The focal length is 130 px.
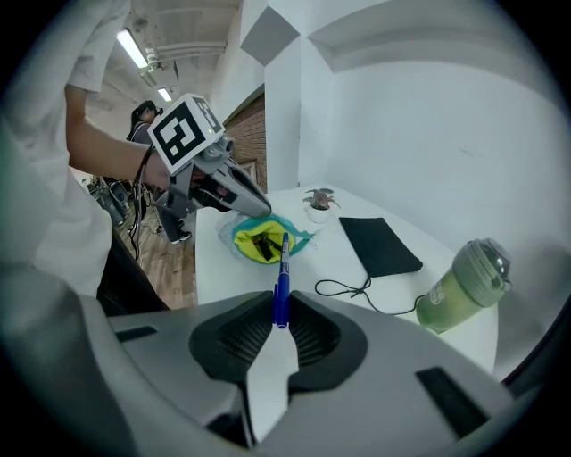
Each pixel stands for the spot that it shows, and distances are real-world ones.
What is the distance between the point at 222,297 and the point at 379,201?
2.033ft

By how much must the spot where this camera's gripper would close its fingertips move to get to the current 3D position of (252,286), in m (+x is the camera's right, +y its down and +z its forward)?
(-0.045, 0.047, 0.099)

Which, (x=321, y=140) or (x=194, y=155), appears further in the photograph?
(x=321, y=140)

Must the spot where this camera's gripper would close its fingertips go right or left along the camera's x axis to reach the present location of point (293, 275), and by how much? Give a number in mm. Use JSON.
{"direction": "right", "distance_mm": 24}

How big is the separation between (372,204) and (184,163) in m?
0.573

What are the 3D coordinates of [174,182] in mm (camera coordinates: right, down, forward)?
(-134, -52, 134)

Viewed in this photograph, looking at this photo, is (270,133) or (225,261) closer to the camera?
(225,261)

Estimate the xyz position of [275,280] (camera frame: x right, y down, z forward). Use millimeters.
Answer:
(-15, 93, 215)

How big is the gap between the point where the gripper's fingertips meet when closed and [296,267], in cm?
14.0

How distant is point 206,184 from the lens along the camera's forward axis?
0.512 feet

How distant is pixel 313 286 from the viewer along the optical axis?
0.682ft

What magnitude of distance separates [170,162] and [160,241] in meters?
1.930

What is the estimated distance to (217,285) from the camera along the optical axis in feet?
0.667

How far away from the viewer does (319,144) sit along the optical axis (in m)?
0.602

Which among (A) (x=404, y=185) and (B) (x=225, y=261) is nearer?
(B) (x=225, y=261)

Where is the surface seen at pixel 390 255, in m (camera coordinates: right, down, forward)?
(0.232, 0.068, 0.246)

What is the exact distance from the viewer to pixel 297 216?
1.274ft

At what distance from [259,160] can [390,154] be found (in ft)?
4.780

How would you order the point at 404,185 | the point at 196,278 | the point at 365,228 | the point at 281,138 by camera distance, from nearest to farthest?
the point at 196,278, the point at 365,228, the point at 404,185, the point at 281,138

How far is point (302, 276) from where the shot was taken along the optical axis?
8.87 inches

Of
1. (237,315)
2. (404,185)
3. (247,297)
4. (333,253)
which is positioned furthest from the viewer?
(404,185)

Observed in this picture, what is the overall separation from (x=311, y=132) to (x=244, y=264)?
632 millimetres

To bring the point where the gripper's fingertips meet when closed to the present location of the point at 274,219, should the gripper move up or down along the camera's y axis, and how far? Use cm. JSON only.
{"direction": "up", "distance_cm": 6.2}

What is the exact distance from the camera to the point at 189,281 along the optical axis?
3.152 ft

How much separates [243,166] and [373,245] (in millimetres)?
1559

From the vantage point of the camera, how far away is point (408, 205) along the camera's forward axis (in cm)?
39.3

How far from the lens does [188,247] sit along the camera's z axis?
129.8 centimetres
